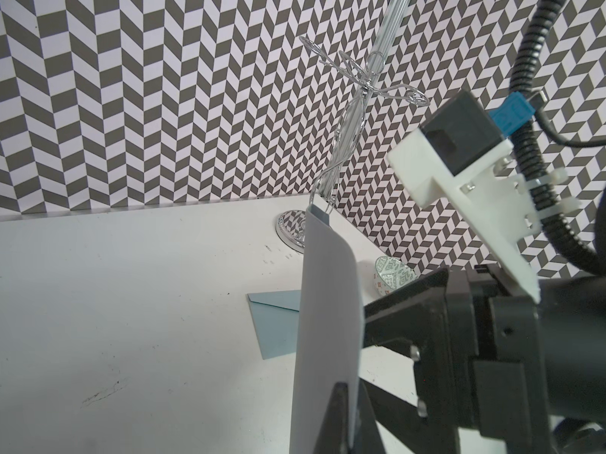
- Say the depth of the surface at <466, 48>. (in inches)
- About 21.7 inches.
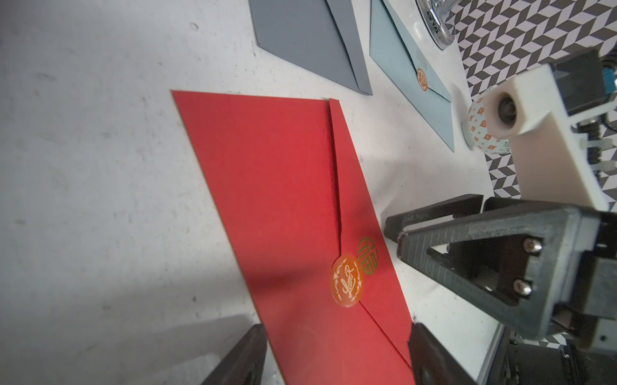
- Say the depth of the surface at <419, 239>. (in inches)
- About 4.8 inches.
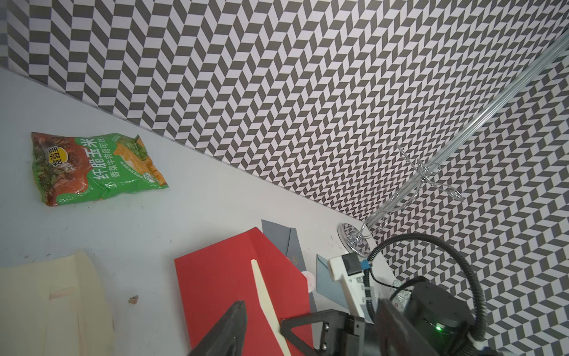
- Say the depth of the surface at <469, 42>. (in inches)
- About 22.4 inches.
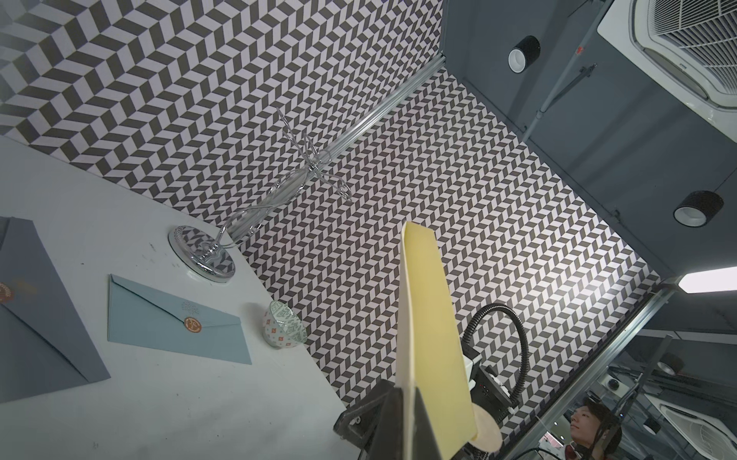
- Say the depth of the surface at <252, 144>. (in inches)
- About 26.9 inches.
